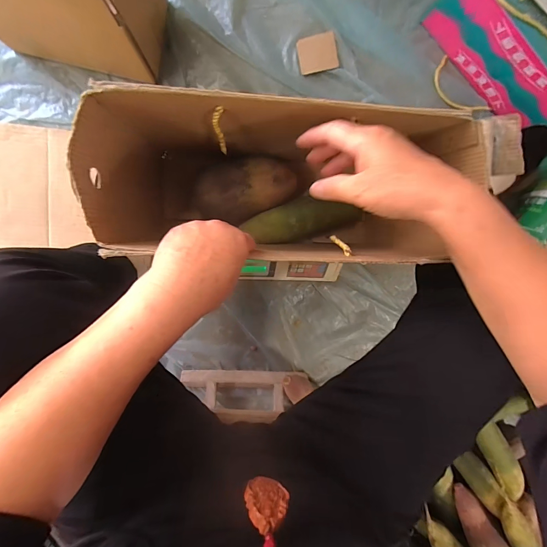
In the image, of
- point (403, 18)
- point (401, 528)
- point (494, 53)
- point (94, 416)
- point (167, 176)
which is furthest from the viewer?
point (403, 18)

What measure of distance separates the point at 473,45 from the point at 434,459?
70.3cm

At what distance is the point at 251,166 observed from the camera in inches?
18.73

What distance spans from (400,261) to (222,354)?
487 mm

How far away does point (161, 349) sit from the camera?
0.232 metres

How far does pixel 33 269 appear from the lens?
248mm

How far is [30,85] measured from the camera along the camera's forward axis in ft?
1.948

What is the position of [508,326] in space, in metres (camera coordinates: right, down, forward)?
(0.177, 0.040, 0.243)

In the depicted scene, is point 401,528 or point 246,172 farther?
point 246,172

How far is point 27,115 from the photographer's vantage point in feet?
1.960

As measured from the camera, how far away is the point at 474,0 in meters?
0.534

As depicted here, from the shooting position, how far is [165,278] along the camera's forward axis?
239 millimetres

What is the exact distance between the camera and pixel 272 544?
0.214m

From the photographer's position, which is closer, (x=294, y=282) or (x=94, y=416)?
(x=94, y=416)

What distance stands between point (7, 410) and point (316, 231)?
41.6cm

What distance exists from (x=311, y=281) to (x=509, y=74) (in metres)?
0.531

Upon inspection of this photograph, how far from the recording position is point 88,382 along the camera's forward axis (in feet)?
0.676

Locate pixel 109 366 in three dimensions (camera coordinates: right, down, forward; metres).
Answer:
(-0.108, 0.061, 0.211)

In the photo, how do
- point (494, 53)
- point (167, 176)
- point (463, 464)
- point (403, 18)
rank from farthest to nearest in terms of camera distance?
point (463, 464) → point (403, 18) → point (494, 53) → point (167, 176)

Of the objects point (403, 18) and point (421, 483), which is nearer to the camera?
point (421, 483)

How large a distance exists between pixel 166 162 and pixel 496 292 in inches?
18.90

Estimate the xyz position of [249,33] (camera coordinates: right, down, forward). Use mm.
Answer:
(-47, -458, 614)

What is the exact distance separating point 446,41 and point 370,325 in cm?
59.7
